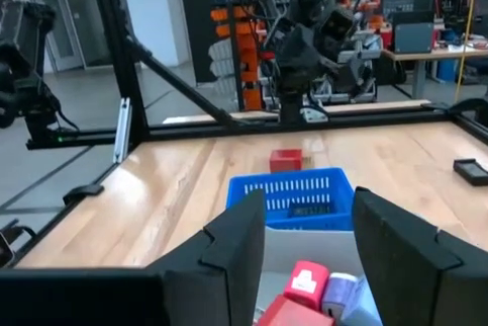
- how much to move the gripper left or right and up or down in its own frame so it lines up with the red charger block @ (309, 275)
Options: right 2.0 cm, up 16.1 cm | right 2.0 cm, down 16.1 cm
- right 2.0 cm, down 16.1 cm
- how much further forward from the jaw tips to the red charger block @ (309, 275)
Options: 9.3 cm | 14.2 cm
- 14.2 cm
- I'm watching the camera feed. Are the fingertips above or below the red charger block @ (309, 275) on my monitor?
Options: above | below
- above
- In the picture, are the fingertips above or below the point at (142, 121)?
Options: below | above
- below
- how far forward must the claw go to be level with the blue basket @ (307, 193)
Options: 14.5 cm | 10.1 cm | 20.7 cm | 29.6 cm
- 29.6 cm
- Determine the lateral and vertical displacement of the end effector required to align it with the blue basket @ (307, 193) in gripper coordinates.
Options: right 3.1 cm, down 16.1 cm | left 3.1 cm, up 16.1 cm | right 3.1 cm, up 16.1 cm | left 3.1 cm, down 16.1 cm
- right 3.1 cm, down 16.1 cm
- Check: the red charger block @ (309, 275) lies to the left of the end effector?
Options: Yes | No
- No
